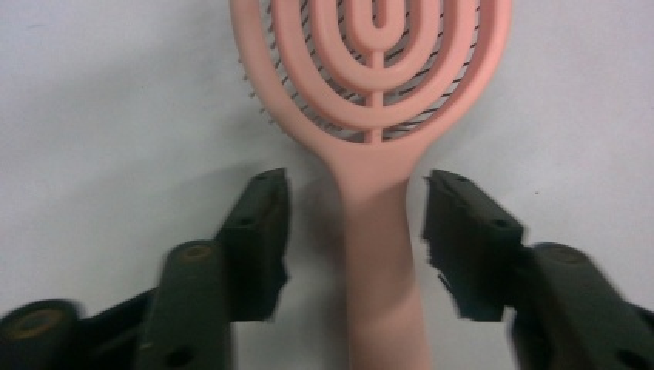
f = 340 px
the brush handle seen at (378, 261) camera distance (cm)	9.4
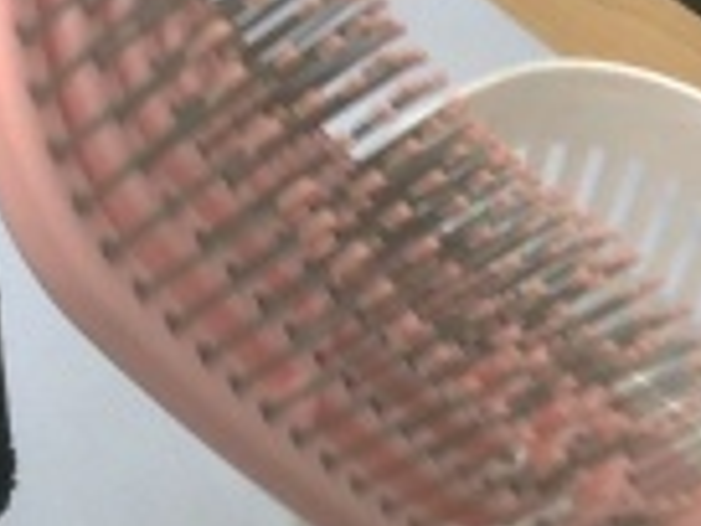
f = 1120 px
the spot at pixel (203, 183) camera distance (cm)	10.5
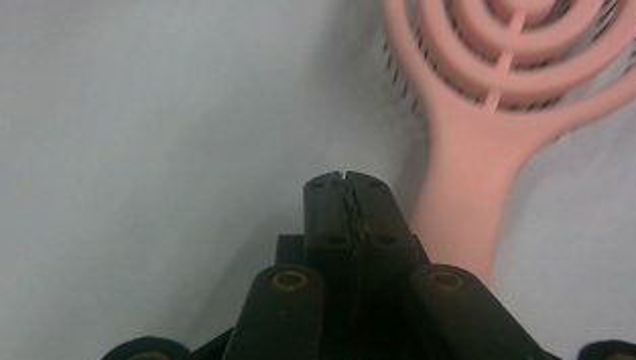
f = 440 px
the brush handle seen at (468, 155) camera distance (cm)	10.8
